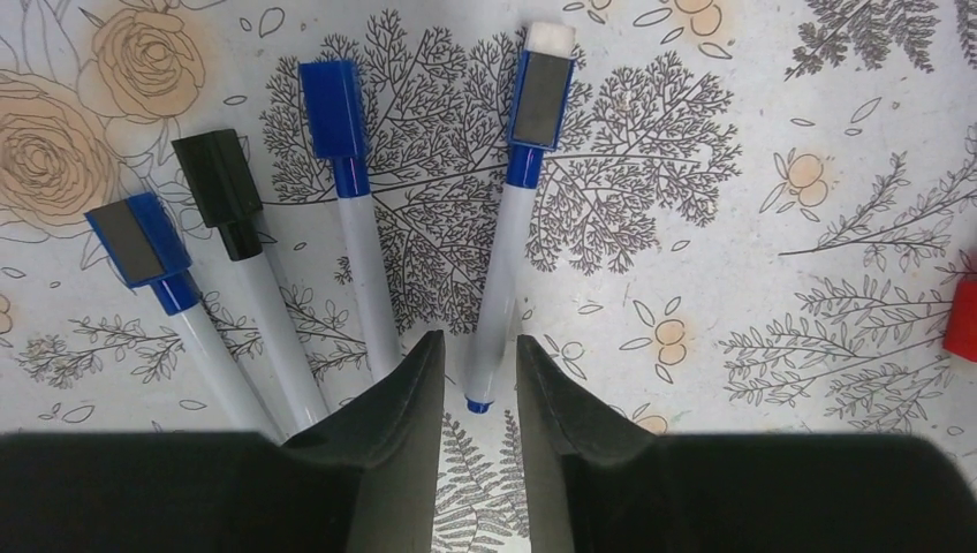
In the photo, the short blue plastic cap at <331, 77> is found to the left of the gripper.
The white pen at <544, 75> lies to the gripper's right.
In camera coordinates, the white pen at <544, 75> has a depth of 4.8 inches.
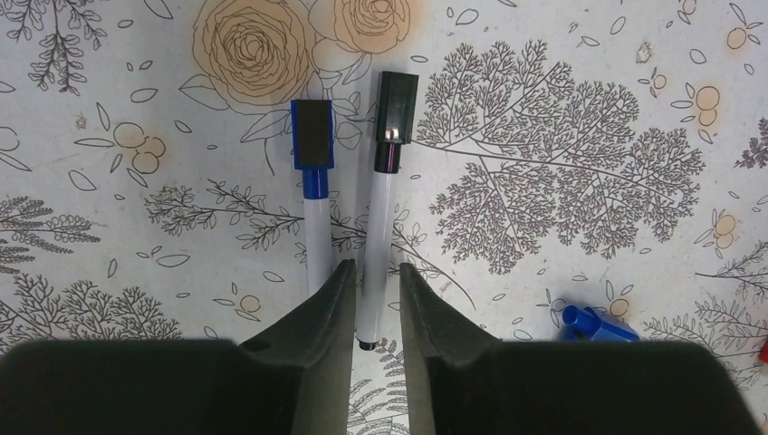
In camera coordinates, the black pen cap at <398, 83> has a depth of 5.0 inches.
